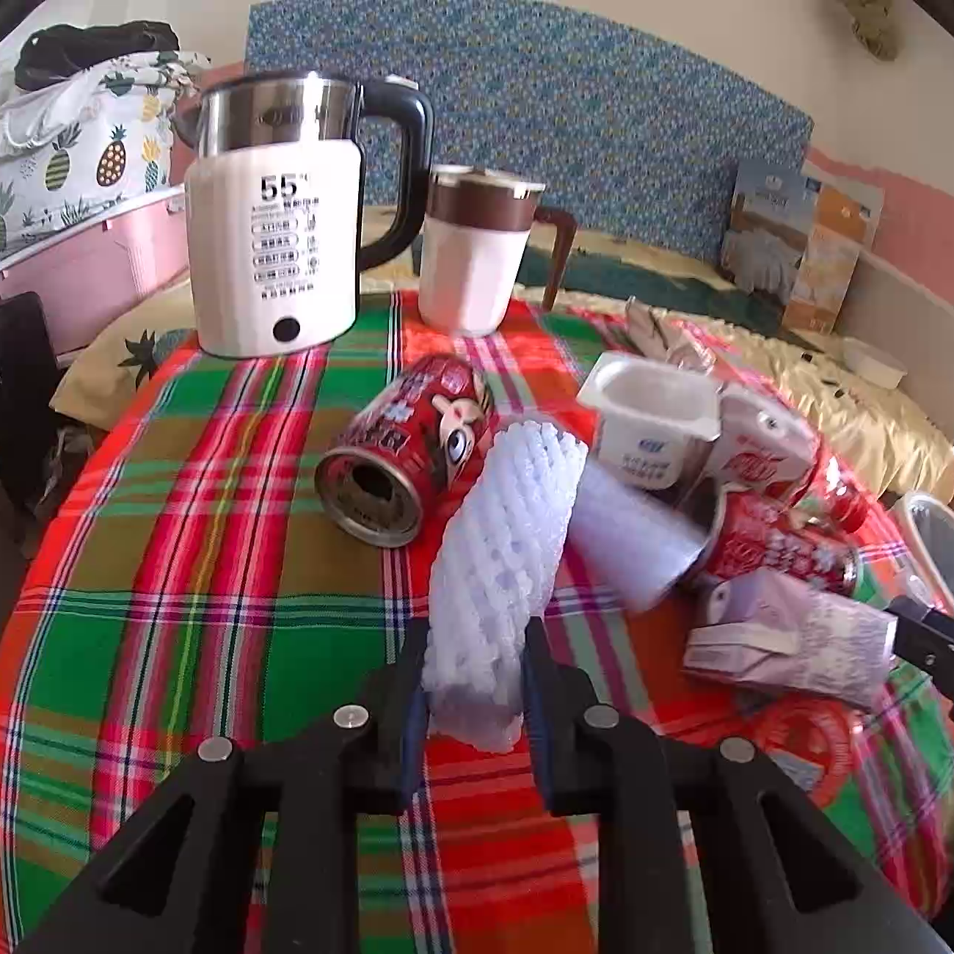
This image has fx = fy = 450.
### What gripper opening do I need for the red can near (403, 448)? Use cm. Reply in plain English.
The red can near (403, 448): about 4.5 cm.

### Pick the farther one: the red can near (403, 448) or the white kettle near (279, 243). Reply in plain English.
The white kettle is the farther one.

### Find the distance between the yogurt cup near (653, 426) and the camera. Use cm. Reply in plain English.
Roughly 17.1 cm from the viewpoint.

